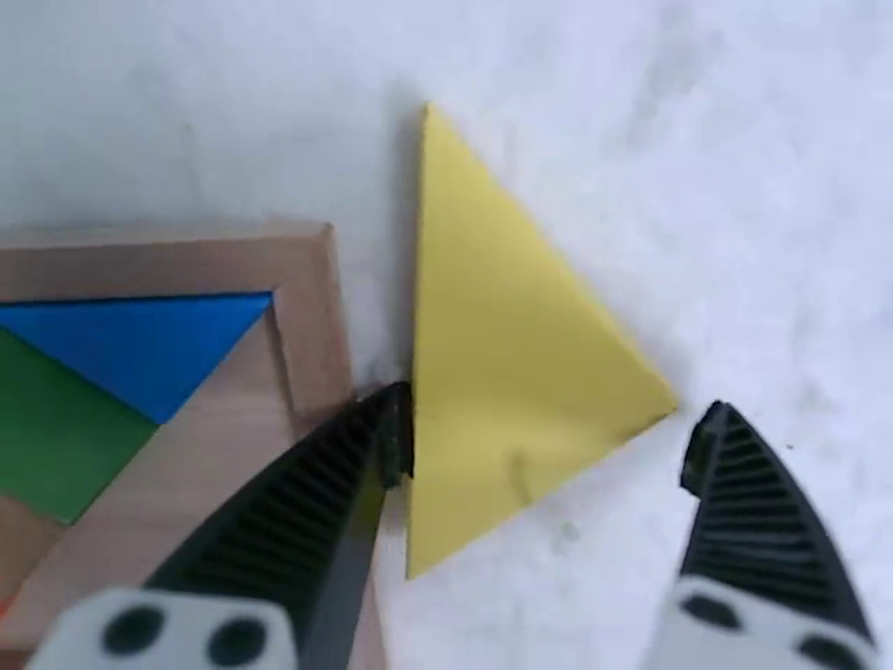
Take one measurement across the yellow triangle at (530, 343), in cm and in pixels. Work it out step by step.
True span ≈ 4.2 cm
Opposite edges: (415, 341), (636, 346)
Apparent span = √((636 − 415)² + (346 − 341)²) = 221 px
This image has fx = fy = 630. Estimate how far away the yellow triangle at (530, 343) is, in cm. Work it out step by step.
Distance from the camera = focal length × true span / apparent span = 630 × 4.2 / 221 = 12.0 cm
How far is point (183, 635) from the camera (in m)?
0.072
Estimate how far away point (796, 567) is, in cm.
8.4
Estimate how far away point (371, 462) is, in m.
0.110
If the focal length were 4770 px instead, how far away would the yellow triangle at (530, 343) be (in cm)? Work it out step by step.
Distance from the camera = focal length × true span / apparent span = 4770 × 4.2 / 221 = 90.7 cm
